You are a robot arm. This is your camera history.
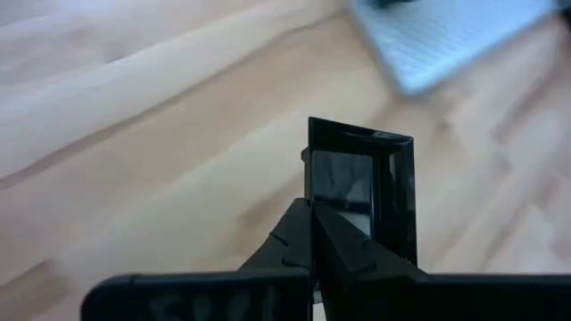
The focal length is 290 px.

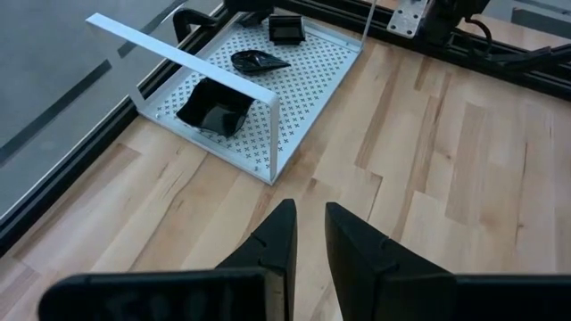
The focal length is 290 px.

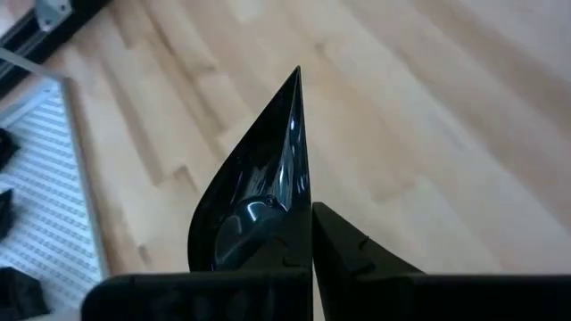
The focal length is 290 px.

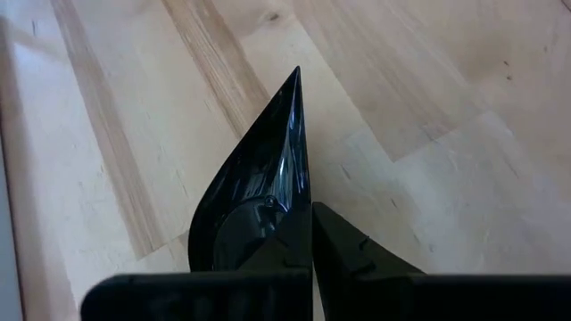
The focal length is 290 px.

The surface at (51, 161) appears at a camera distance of 172 millimetres.
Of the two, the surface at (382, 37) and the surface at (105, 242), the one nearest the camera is the surface at (382, 37).
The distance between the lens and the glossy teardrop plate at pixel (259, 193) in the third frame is 122 millimetres.
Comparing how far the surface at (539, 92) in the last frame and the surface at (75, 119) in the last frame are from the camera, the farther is the surface at (75, 119) in the last frame.
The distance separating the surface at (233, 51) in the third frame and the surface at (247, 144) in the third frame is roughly 220 millimetres.
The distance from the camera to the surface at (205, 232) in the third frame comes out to 127 millimetres.
